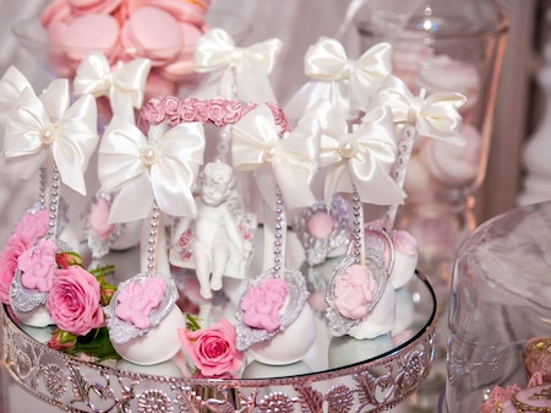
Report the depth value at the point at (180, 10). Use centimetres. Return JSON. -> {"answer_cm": 117.0}
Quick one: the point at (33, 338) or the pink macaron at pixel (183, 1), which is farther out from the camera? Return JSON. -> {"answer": "pink macaron at pixel (183, 1)"}
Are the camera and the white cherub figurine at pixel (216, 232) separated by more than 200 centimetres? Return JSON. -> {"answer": false}
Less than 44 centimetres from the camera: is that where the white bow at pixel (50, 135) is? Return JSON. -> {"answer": false}
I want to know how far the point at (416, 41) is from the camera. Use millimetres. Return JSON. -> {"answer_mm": 1273}
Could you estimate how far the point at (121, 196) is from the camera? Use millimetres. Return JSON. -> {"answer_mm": 923}
